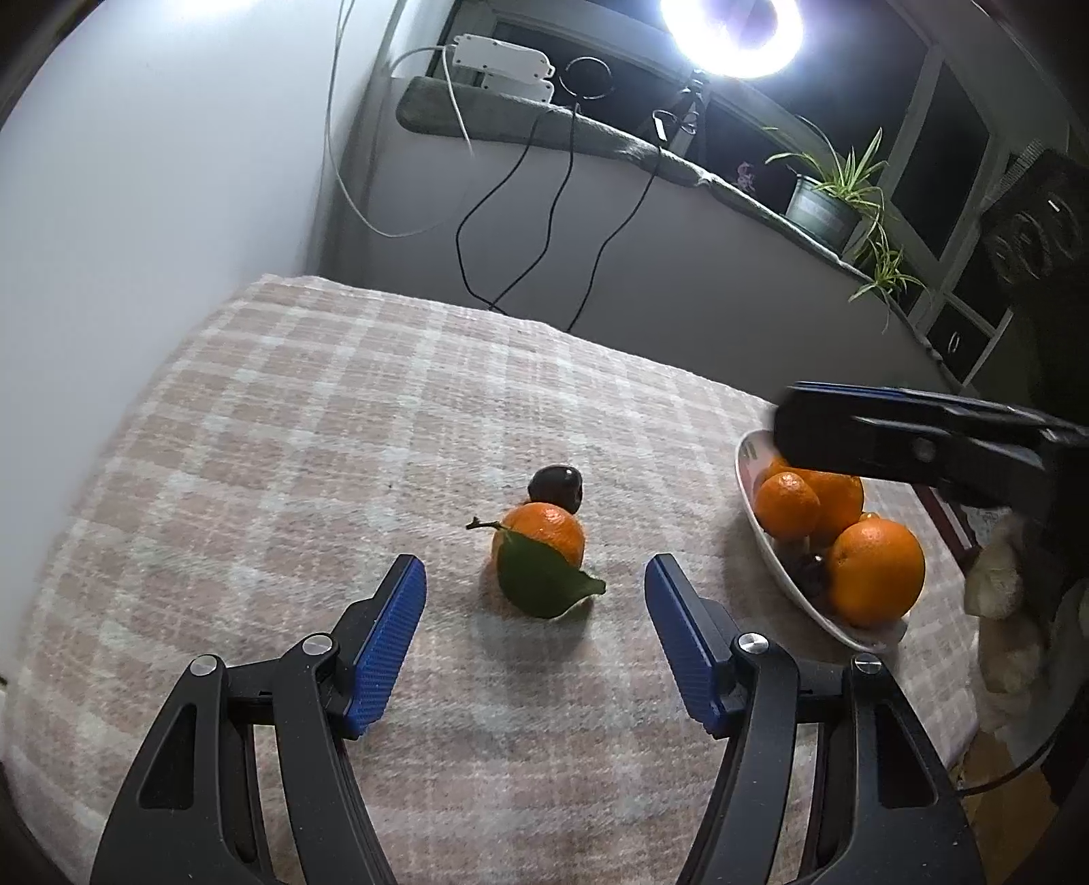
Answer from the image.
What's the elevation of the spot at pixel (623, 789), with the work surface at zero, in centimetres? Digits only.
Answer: 0.0
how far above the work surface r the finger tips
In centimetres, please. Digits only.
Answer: 3.8
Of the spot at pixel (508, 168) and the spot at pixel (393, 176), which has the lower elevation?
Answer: spot at pixel (393, 176)
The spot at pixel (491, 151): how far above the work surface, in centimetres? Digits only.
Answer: 11.2
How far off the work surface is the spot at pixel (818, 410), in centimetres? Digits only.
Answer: 12.2
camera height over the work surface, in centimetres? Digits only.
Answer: 14.7
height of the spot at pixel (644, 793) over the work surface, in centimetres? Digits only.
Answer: 0.0
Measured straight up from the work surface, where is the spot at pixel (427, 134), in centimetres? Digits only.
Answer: 11.6
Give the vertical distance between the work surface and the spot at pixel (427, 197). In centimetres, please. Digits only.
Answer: 2.8
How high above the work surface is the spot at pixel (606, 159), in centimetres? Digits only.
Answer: 14.8
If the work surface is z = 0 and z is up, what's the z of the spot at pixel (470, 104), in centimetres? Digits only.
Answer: 16.9
